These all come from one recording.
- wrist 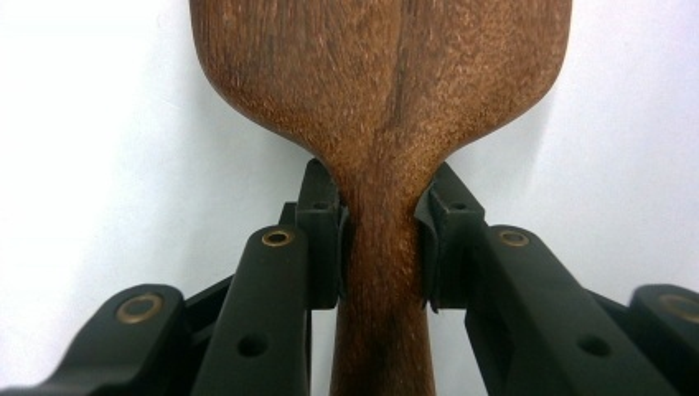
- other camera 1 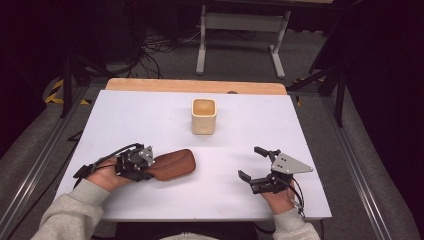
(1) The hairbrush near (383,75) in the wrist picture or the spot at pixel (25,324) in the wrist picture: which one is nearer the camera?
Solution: hairbrush near (383,75) in the wrist picture
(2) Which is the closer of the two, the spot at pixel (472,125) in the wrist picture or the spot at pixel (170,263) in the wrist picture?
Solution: spot at pixel (472,125) in the wrist picture
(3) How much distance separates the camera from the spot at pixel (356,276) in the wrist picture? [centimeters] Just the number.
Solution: 7.9
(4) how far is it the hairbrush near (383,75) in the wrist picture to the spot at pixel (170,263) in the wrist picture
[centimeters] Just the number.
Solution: 8.8
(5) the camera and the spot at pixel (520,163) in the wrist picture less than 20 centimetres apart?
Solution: yes
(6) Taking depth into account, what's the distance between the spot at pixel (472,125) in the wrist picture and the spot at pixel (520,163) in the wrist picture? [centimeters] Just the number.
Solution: 4.5
